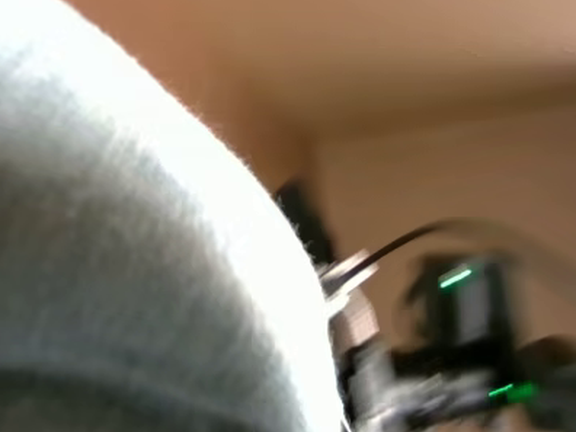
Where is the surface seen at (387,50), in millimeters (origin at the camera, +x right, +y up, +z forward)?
(141, 237, 678)

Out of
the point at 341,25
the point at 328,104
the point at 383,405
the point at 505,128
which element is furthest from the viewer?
the point at 505,128

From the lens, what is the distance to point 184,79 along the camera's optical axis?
0.45 m

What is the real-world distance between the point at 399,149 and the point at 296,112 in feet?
0.93

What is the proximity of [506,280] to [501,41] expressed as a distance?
46.9 cm

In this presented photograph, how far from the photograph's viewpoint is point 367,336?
35.2 cm

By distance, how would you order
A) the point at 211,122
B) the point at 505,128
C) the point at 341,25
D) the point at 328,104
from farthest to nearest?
the point at 505,128 → the point at 328,104 → the point at 341,25 → the point at 211,122

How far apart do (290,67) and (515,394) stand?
0.52 metres

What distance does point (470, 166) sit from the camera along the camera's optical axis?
97.7 centimetres

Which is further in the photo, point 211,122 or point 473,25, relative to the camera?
point 473,25

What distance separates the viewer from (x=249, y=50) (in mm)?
638

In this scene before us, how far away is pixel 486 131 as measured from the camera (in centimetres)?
97.0

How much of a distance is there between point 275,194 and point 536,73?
0.50m

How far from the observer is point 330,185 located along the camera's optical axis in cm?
103.6

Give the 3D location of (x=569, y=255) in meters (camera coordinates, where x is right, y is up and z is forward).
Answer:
(0.532, -0.074, 0.935)

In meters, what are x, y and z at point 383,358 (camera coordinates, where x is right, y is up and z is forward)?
(0.067, -0.102, 0.348)

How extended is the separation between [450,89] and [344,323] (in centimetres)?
60.7

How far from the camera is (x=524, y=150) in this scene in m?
0.96

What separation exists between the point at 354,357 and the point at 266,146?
38.3 cm

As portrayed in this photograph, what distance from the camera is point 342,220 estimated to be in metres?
1.03

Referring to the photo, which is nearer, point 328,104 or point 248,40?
point 248,40

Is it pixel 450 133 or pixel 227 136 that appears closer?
pixel 227 136

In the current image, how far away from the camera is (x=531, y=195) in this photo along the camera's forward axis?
37.50 inches
